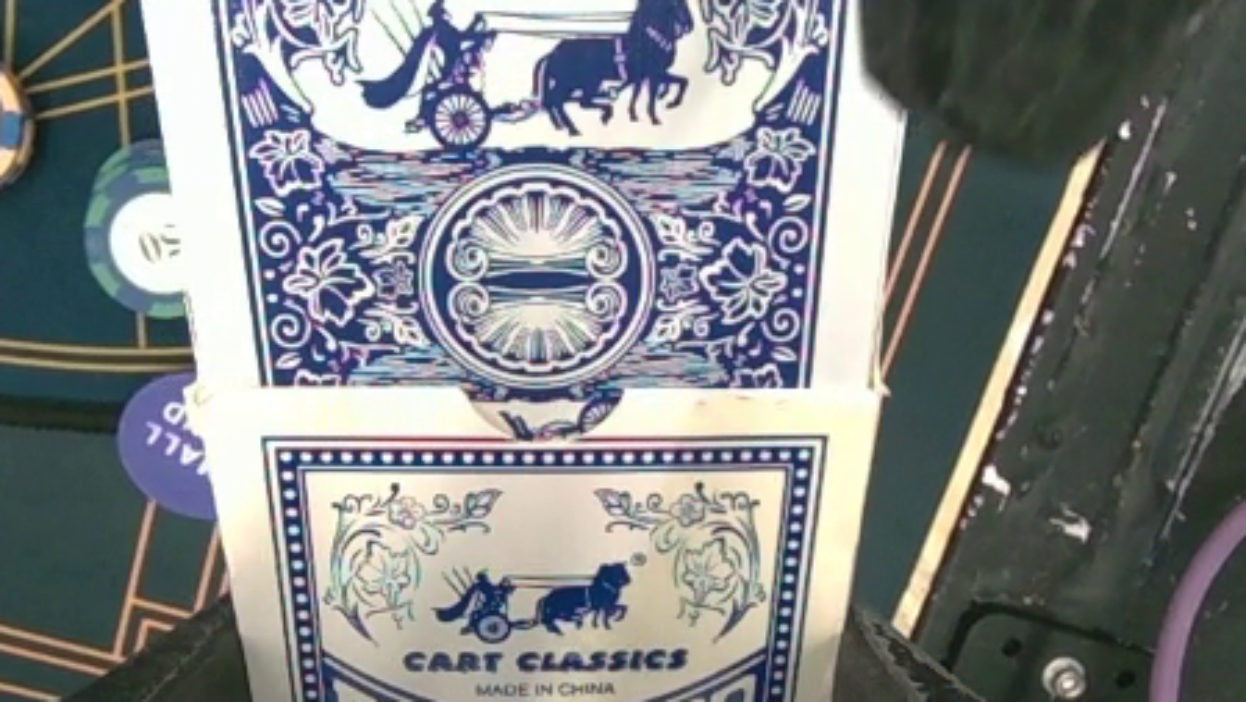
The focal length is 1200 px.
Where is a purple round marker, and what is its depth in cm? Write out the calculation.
Pixel: (165, 459)
Endpoints: (150, 384), (173, 512)
Apparent size = sqrt((173 - 150)**2 + (512 - 384)**2) = 130 px
Actual size ~ 3.9 cm
Distance = focal length * actual size / apparent size = 1200 * 3.9 / 130 = 36.0 cm
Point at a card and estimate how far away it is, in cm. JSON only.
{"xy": [531, 131], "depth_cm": 10.1}
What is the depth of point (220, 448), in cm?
11.2
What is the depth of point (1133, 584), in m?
0.378
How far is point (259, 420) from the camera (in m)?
0.111
